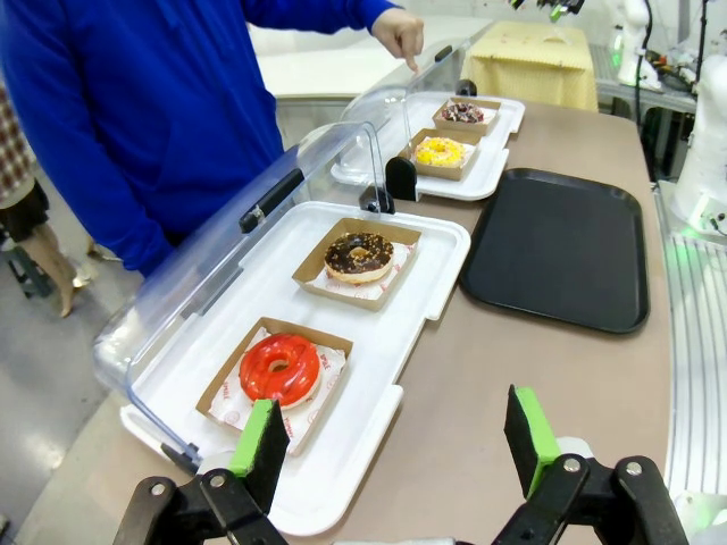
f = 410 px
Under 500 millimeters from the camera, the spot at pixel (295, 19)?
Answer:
no
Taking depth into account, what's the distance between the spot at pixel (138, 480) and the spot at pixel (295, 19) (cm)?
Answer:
77.6 centimeters
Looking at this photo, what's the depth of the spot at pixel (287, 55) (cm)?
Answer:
176.5 centimeters
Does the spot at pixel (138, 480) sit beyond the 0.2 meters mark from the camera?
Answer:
yes
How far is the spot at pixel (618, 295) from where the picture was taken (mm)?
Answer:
480 millimeters
